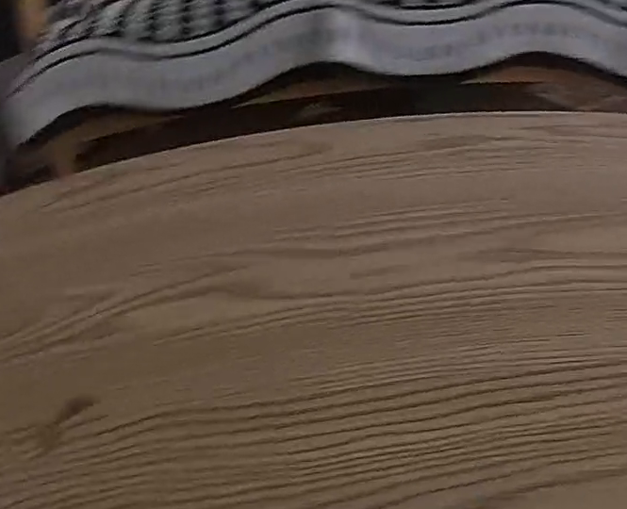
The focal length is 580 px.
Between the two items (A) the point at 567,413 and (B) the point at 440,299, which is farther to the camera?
(B) the point at 440,299

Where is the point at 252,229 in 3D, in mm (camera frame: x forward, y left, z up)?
(382, 41, 17)

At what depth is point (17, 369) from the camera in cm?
31.8

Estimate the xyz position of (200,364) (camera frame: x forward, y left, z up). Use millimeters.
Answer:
(292, 59, -53)

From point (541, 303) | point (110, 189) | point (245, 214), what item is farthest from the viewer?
point (110, 189)

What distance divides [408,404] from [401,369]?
0.02 meters

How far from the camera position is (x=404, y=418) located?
0.797 feet

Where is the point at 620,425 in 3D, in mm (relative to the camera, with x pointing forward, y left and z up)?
(218, -132, -73)

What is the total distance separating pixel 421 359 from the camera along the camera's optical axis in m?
0.27

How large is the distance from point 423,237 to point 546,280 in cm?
8.0

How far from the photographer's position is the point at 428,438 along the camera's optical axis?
23.2 cm

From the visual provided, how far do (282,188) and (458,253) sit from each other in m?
0.15

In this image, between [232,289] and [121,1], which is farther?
[121,1]

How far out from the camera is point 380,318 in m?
0.30

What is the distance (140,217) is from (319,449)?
253mm

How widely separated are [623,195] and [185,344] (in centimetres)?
30.2

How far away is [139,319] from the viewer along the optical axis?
330 millimetres

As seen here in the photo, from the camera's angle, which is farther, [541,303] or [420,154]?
[420,154]

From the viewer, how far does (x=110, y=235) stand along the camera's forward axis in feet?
1.35

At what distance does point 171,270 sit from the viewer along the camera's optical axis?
1.187ft

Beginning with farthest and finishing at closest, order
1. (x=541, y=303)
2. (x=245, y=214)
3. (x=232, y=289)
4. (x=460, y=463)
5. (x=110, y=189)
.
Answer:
(x=110, y=189) → (x=245, y=214) → (x=232, y=289) → (x=541, y=303) → (x=460, y=463)

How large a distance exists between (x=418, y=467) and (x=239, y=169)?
295 mm

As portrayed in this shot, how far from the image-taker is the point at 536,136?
0.44 m
